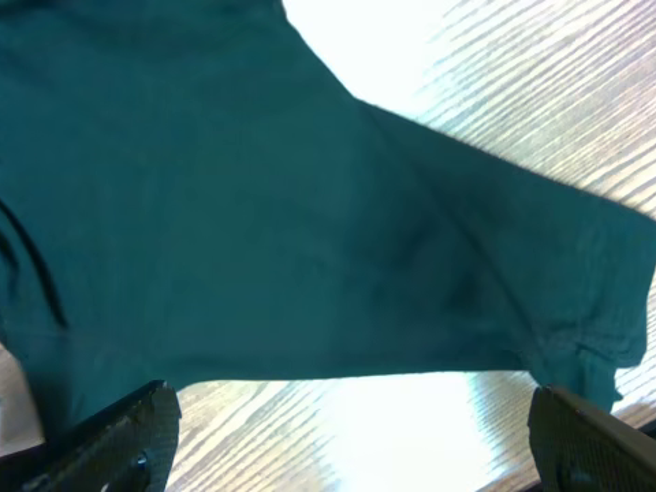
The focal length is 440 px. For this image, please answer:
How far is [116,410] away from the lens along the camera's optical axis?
0.078 metres

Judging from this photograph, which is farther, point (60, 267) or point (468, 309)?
point (60, 267)

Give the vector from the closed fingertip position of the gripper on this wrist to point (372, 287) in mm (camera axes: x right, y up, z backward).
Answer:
(31, 1, -258)

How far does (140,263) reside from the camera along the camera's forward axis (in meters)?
0.367

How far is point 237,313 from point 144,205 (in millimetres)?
113

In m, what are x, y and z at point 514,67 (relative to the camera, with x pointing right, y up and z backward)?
(0.135, 0.129, -0.311)

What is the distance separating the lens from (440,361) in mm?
358

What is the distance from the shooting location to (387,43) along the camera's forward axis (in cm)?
31.7

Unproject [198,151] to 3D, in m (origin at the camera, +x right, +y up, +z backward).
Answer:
(-0.099, 0.073, -0.346)

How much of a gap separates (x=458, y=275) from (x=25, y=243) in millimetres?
351

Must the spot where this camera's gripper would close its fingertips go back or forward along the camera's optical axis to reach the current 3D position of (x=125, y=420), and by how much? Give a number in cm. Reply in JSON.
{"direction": "back", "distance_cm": 1.9}

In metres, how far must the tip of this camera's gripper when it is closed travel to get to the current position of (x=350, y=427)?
0.307

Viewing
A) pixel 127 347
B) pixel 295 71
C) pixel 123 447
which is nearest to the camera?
pixel 123 447

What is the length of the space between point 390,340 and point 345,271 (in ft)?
0.225

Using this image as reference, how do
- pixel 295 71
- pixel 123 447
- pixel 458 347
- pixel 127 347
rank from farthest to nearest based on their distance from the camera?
1. pixel 127 347
2. pixel 458 347
3. pixel 295 71
4. pixel 123 447

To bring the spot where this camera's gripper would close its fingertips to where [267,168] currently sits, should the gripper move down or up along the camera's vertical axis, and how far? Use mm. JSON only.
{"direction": "up", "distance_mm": 94}

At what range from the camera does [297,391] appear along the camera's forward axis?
37.6 centimetres

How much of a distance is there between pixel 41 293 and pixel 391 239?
0.291 meters

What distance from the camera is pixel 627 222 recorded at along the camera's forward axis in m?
0.321

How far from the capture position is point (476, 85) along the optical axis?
31.6 centimetres

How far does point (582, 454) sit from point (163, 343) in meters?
0.359

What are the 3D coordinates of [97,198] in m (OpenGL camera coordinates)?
(-0.182, 0.037, -0.361)

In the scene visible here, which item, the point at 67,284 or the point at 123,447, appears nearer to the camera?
the point at 123,447

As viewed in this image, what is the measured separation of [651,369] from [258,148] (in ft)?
1.176

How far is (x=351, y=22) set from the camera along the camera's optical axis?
0.317 meters

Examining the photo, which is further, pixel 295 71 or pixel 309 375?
pixel 309 375

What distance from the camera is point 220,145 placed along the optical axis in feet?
1.127
